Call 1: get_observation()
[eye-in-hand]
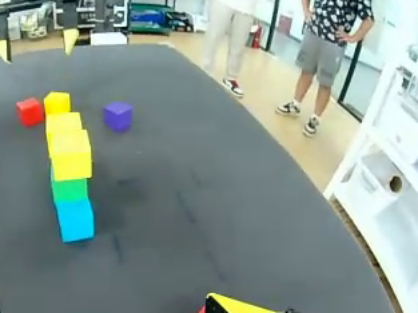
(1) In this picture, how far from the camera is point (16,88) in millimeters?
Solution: 435
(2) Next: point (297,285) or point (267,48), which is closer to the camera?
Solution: point (297,285)
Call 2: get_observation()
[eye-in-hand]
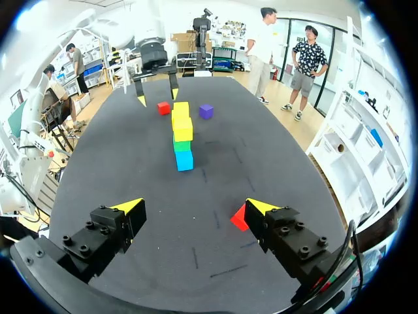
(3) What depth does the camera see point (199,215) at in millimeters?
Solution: 208
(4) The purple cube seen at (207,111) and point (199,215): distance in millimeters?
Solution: 274
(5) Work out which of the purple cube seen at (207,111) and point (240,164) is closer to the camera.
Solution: point (240,164)
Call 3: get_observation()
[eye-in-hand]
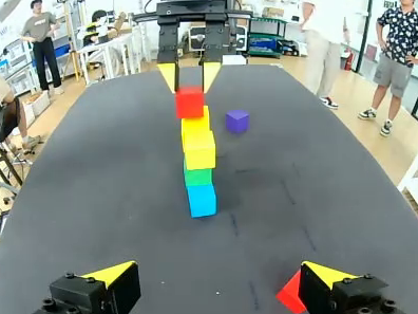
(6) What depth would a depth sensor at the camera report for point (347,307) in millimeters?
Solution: 49
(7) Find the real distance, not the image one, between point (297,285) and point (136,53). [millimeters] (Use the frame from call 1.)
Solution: 624
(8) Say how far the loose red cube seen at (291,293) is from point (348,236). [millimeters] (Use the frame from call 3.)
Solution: 118
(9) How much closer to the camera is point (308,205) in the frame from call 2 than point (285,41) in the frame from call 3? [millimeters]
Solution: 3426
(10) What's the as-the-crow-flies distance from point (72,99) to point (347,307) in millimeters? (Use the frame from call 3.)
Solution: 3483
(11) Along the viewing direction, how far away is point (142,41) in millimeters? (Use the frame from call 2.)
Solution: 268
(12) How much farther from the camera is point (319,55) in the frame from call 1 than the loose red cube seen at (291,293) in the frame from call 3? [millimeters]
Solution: 1719
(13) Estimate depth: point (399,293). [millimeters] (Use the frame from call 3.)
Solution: 148
